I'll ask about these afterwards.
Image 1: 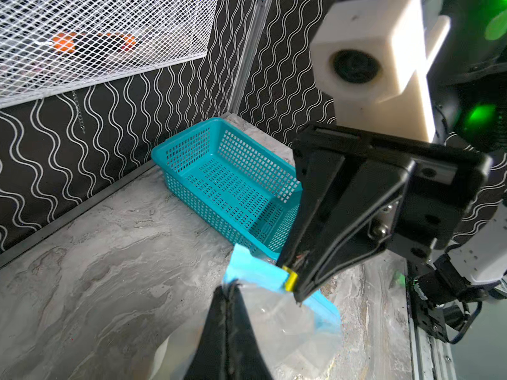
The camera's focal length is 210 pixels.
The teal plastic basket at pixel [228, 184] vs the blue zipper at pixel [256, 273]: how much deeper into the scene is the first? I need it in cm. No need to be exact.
50 centimeters
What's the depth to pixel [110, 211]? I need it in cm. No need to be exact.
43 centimeters
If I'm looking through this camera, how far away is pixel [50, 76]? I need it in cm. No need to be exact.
16 centimeters
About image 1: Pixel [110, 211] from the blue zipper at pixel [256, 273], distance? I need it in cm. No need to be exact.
45 centimeters
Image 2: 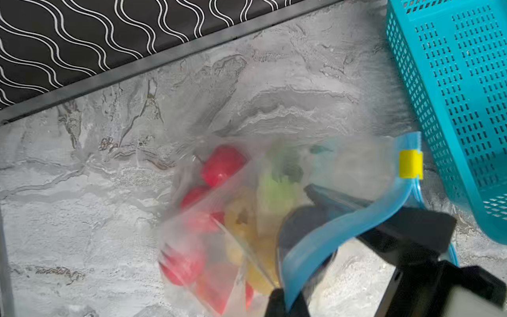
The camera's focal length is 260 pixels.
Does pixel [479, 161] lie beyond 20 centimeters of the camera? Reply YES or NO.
YES
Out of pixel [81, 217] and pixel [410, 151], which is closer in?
pixel [410, 151]
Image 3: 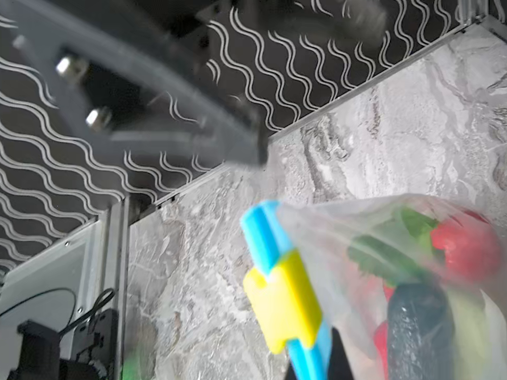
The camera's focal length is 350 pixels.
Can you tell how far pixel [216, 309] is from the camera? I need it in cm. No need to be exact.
51 centimeters
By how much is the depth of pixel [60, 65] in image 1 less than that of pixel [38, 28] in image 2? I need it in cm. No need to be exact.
22 centimeters
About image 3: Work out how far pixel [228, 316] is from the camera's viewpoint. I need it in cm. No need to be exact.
49 centimeters
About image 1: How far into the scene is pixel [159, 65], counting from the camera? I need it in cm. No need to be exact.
27 centimeters
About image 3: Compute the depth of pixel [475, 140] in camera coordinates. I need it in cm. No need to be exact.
42 centimeters
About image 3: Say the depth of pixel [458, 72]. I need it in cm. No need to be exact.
49 centimeters
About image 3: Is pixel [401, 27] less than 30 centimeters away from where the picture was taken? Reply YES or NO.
NO
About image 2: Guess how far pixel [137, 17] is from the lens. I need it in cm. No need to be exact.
41 centimeters
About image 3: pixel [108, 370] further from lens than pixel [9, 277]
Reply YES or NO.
NO
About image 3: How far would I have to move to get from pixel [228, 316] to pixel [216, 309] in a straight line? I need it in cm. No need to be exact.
2 centimeters
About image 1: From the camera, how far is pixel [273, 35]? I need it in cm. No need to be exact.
71 centimeters
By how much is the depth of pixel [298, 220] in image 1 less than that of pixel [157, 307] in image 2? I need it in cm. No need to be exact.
26 centimeters
